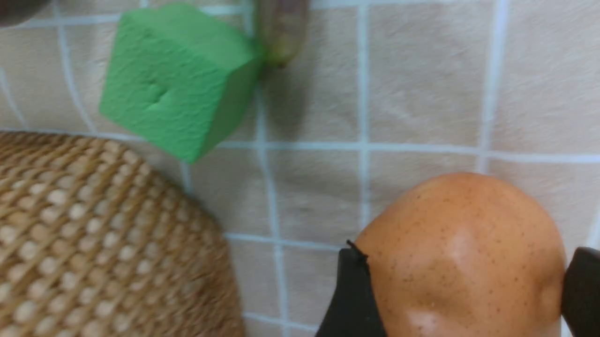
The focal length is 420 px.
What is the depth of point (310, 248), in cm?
18.2
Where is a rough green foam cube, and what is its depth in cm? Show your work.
Pixel: (173, 79)
Opposite edges: (113, 46), (244, 111)
Size in the image = √((244 - 113)² + (111 - 46)²) = 146 px
Actual size ≈ 4.5 cm
Depth = focal length × actual size / size in the image = 420 × 4.5 / 146 = 12.9 cm
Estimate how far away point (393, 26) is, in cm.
13.0
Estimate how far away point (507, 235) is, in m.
0.11
